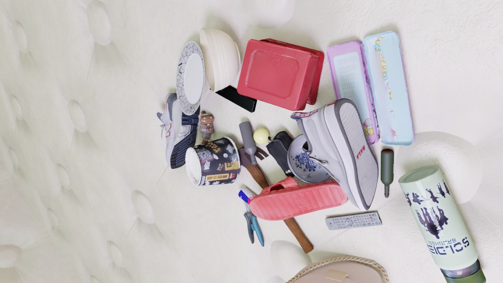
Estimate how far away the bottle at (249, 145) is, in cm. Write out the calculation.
Edges: (243, 121), (254, 165)
True size across the view ≈ 11.4 cm
Apparent size = √((254 - 243)² + (165 - 121)²) = 45 px
Focal length ≈ 360 px
Distance from the camera = focal length × true size / apparent size = 360 × 11.4 / 45 = 91.2 cm
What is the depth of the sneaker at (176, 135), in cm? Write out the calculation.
Edges: (177, 98), (167, 162)
True size across the view ≈ 19.4 cm
Apparent size = √((177 - 167)² + (162 - 98)²) = 65 px
Distance from the camera = focal length × true size / apparent size = 360 × 19.4 / 65 = 107.4 cm
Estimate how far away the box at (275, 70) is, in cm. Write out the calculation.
Edges: (241, 65), (319, 84)
True size across the view ≈ 17.0 cm
Apparent size = √((319 - 241)² + (84 - 65)²) = 80 px
Distance from the camera = focal length × true size / apparent size = 360 × 17.0 / 80 = 76.5 cm
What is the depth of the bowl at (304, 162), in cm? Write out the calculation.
Edges: (294, 138), (322, 182)
True size across the view ≈ 11.4 cm
Apparent size = √((322 - 294)² + (182 - 138)²) = 52 px
Distance from the camera = focal length × true size / apparent size = 360 × 11.4 / 52 = 78.9 cm
